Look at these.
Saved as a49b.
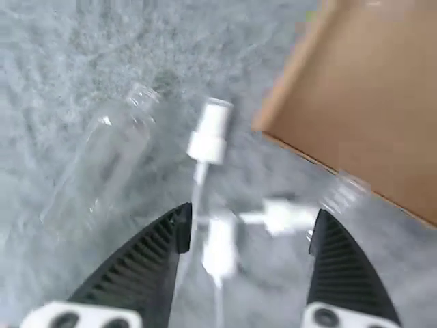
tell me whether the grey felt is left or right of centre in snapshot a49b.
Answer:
Left
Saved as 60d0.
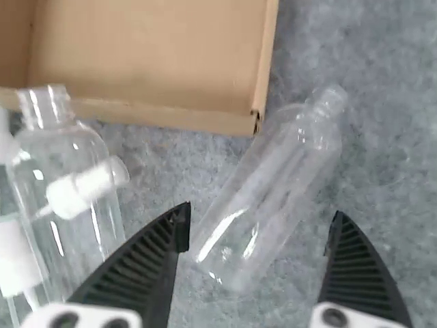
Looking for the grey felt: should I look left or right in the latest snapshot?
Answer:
Right
